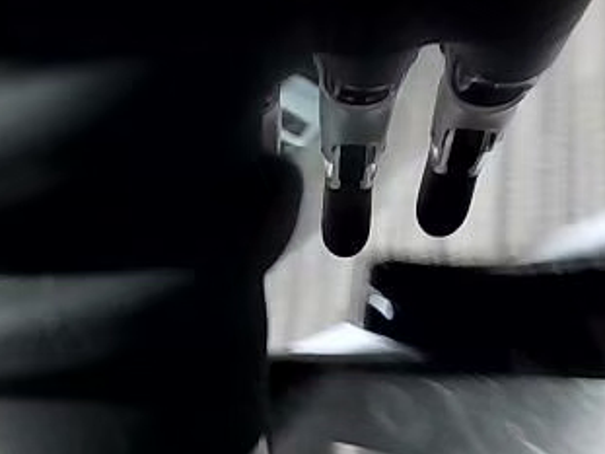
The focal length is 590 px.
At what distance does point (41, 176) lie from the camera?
47 millimetres

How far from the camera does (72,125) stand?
0.045m

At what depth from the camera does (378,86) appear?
120 millimetres

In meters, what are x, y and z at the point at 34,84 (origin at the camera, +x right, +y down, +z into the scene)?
(-0.019, -0.010, 0.045)

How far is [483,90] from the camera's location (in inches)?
4.14

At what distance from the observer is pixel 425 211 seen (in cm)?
15.5

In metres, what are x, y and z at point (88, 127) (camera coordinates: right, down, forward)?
(-0.016, -0.007, 0.046)

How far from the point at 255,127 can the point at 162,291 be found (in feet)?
0.055

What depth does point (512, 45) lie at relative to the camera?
0.075 m

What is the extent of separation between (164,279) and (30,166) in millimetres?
14

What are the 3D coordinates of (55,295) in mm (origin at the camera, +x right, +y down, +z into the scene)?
(-22, 6, 51)

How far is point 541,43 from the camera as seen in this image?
7.6 centimetres

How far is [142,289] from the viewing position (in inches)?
2.08

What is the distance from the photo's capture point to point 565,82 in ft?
2.810
